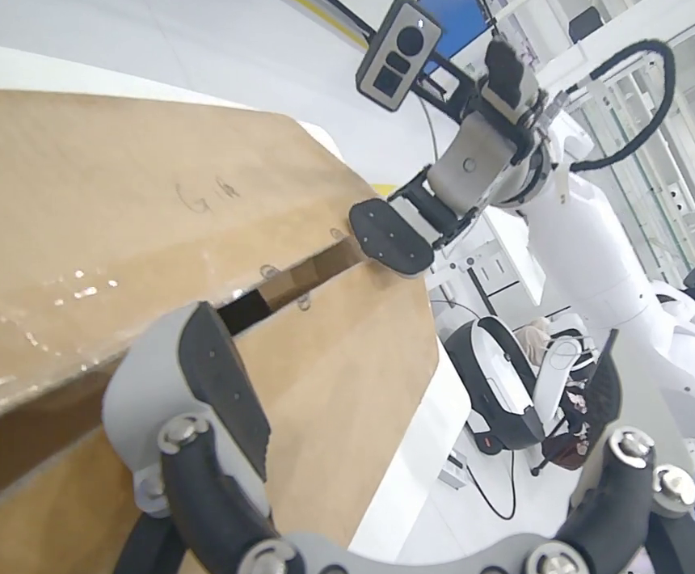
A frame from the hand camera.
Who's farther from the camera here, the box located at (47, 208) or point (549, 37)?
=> I'd go with point (549, 37).
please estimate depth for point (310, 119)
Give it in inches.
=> Somewhere near 87.9 inches.
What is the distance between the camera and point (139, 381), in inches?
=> It's 3.3 inches away.
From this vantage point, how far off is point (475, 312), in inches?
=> It's about 109.5 inches away.
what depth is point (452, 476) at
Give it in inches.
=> 62.0 inches, roughly.
